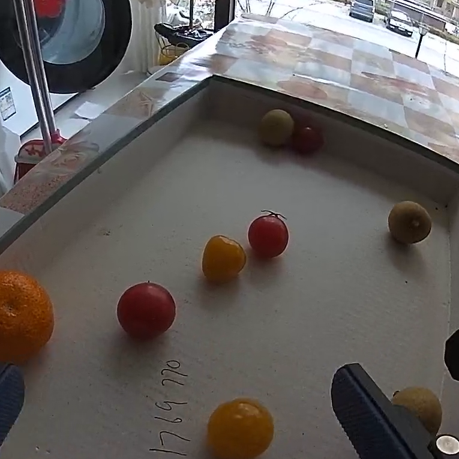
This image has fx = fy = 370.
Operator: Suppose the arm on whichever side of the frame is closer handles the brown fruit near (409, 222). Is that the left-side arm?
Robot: no
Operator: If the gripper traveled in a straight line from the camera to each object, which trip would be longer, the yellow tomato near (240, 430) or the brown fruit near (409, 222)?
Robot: the brown fruit
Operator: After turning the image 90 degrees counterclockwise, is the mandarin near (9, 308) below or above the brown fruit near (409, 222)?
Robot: below
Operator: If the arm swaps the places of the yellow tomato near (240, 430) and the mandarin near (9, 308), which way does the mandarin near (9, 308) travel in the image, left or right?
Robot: right
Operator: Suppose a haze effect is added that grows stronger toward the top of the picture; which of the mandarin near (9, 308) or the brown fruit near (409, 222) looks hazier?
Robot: the brown fruit
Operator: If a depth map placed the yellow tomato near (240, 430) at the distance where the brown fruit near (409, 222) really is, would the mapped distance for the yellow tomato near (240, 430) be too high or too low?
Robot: too high
